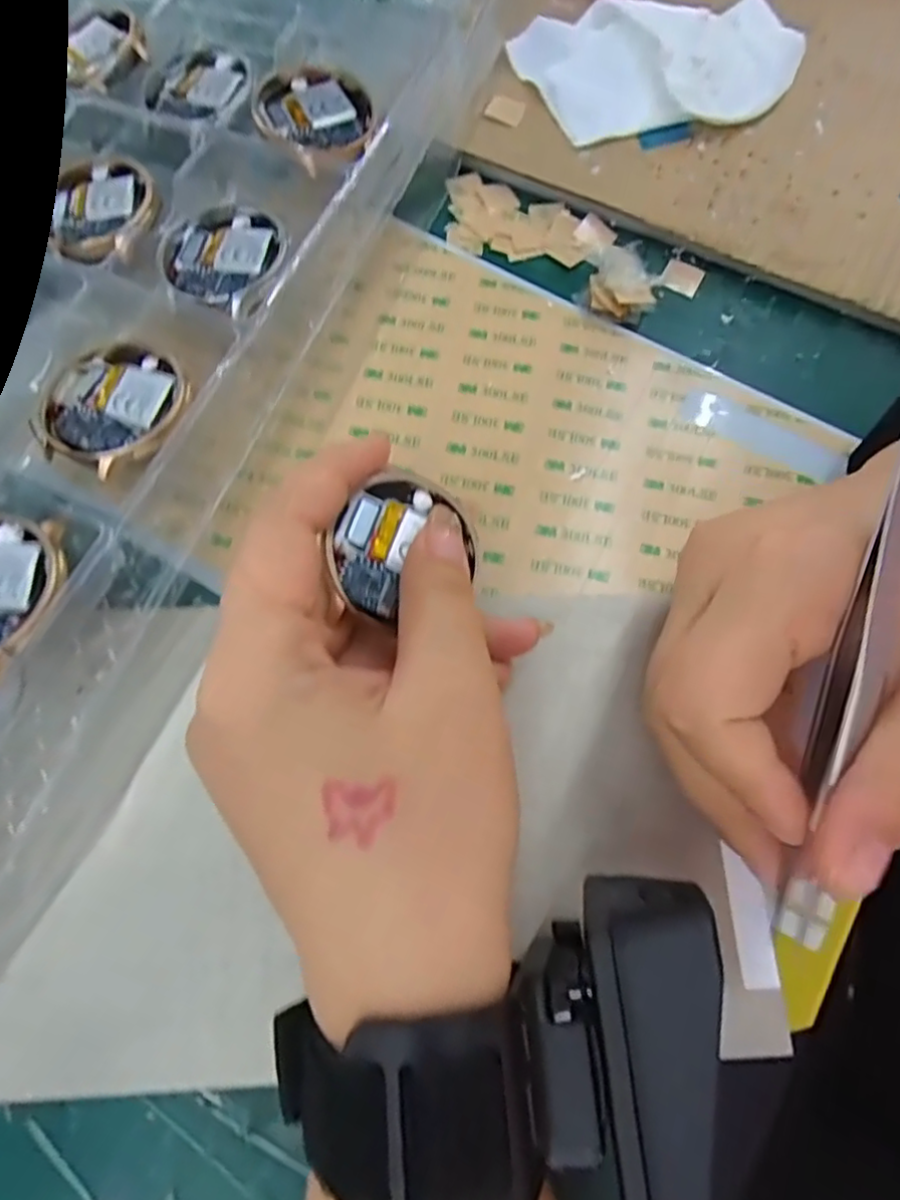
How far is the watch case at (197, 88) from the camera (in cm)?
24.6
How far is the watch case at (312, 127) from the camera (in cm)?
23.0
